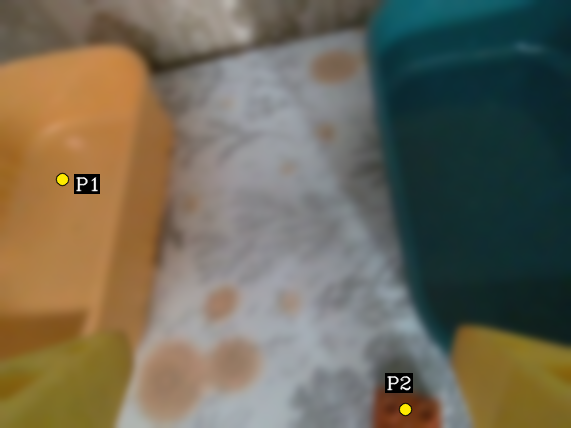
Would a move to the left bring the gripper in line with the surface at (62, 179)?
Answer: yes
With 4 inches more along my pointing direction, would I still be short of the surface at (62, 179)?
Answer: yes
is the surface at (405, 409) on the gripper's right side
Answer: yes
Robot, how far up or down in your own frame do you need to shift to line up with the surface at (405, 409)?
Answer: About 4 inches down.
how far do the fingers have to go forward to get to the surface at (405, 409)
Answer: 2 inches from the fingertips.
